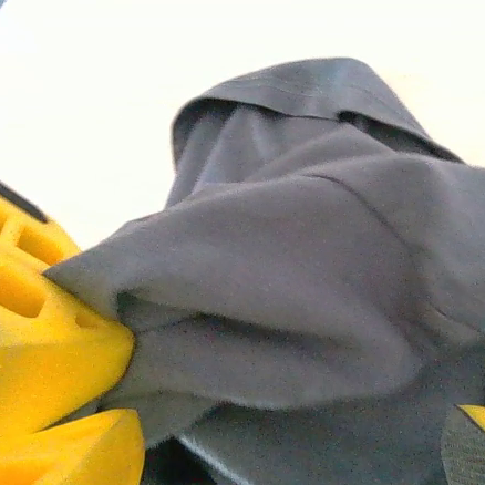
Horizontally, the cloth at [337, 281] is offset from the gripper to the right.
